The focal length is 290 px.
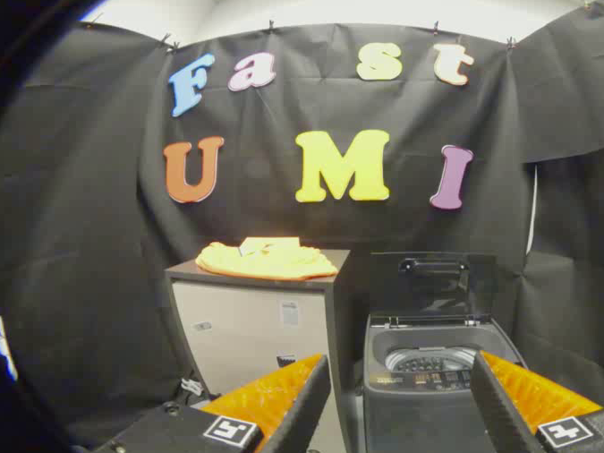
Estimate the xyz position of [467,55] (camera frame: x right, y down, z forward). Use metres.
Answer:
(0.625, -0.910, 0.911)

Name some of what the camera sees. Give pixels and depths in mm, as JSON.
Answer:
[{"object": "cabinet", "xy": [255, 342], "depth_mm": 599}, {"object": "washing machine", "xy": [427, 421], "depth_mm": 408}, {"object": "clothes", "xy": [266, 261], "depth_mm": 612}]

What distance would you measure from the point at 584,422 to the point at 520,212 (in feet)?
3.834

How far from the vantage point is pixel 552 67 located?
23.00 inches

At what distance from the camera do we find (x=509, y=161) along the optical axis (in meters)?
0.921

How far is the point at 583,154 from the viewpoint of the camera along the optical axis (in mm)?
533

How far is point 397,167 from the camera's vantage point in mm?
1042

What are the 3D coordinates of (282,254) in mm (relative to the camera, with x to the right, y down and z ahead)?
(-46, 71, 650)

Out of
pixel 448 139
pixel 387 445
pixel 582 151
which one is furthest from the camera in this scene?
pixel 448 139

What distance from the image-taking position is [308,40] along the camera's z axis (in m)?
1.048

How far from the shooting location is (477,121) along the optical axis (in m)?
0.953

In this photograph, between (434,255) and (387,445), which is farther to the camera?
(434,255)

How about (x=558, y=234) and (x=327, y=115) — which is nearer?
(x=558, y=234)

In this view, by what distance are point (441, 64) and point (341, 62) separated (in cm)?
42.7

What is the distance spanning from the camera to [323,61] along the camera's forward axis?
1046 mm

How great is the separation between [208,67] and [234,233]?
0.945 meters

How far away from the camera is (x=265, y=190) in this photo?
3.757 feet

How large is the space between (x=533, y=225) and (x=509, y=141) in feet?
1.400
